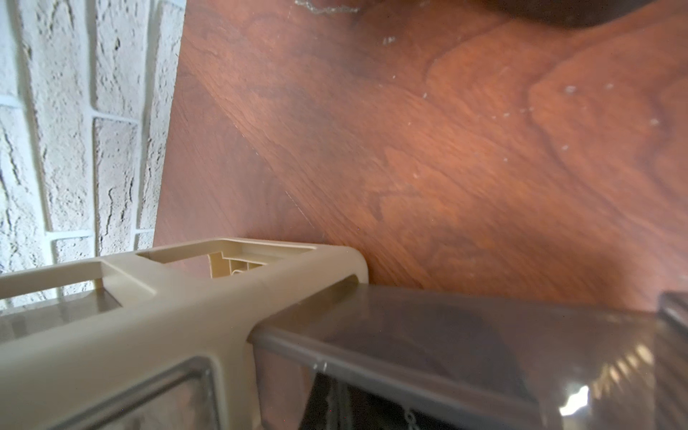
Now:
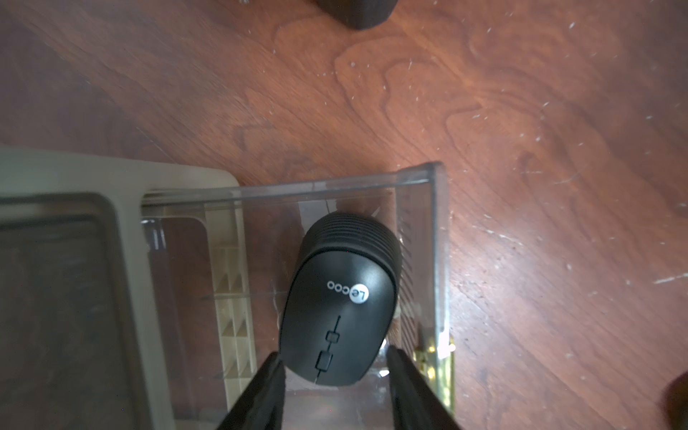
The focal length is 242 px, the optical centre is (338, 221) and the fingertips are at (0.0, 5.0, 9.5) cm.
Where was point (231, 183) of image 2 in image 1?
[356, 267]
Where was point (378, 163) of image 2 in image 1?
[618, 264]
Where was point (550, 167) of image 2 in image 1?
out of view
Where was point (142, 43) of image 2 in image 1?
[292, 113]
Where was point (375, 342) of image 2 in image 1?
out of view
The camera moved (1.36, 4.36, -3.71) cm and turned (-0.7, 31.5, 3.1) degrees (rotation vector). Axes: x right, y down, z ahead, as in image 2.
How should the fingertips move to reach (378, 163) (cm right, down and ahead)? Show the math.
In image 1: (618, 264)
Lens distortion: small
Without the rotation = (618, 264) rotated by (0.7, -31.5, -3.1) degrees = (416, 240)
Parallax in y = 240 - 163 = 77 px
Pixels from centre = 240 - 221 = 19 px
Depth = (focal length × move down - pixels from centre × move ahead) / parallax = (242 × 4.36 - 19 × (-3.71)) / 77 = (1055.12 - (-70.49)) / 77 = 1125.61 / 77 = 14.6 cm
Right of the camera ≈ 2.4 cm
Down from the camera ≈ -3.3 cm
Offset = (right, down, depth) - fingertips = (2.4, -3.3, 14.6) - (0.0, 5.0, 9.5) = (2.4, -8.3, 5.1) cm
Between the fingers? no
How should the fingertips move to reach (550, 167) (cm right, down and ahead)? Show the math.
In image 1: out of view, so can't triangulate
Depth ≈ 14.5 cm
Right of the camera ≈ 12.7 cm
Down from the camera ≈ -3.0 cm
Offset = (right, down, depth) - fingertips = (12.7, -3.0, 14.5) - (0.0, 5.0, 9.5) = (12.7, -8.0, 5.0) cm
Between the fingers? no
